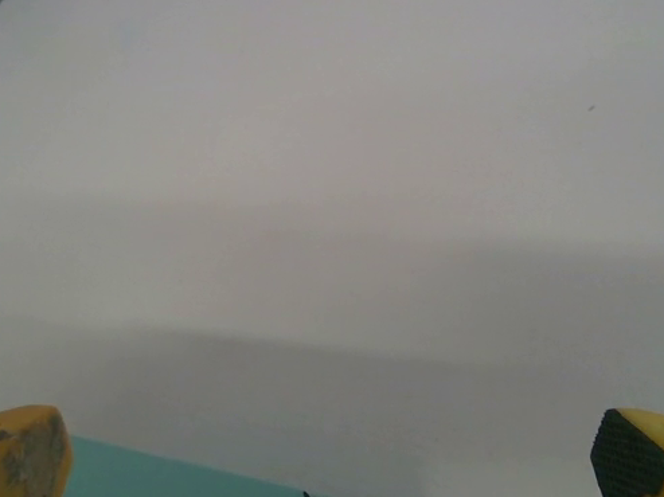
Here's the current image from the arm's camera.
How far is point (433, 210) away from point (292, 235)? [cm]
Somewhere around 8 centimeters.
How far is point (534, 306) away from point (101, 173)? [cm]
Somewhere around 33 centimeters.
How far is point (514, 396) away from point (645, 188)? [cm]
Somewhere around 12 centimeters.
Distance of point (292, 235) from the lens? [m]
0.32 meters from the camera.
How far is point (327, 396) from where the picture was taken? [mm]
Looks like 259 millimeters.
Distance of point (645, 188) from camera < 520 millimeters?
Yep.
